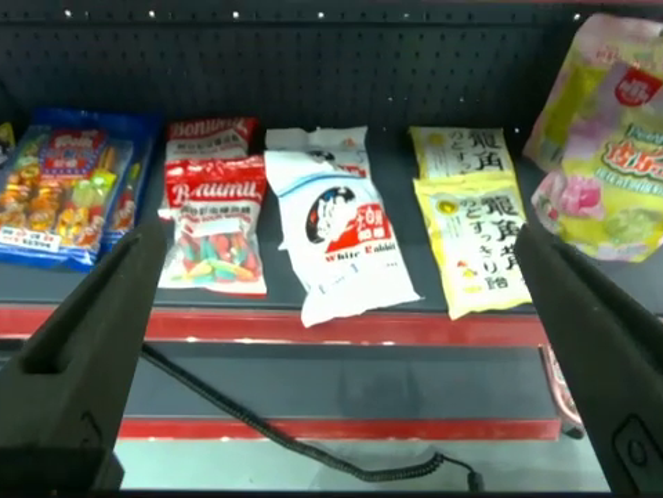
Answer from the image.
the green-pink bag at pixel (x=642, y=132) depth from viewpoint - 18.5 inches
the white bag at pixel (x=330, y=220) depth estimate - 20.2 inches
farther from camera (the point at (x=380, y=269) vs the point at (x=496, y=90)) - the point at (x=496, y=90)
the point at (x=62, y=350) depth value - 3.2 inches
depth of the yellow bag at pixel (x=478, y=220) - 21.8 inches
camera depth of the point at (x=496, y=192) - 23.1 inches
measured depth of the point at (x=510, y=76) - 23.3 inches
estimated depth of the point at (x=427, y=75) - 23.1 inches
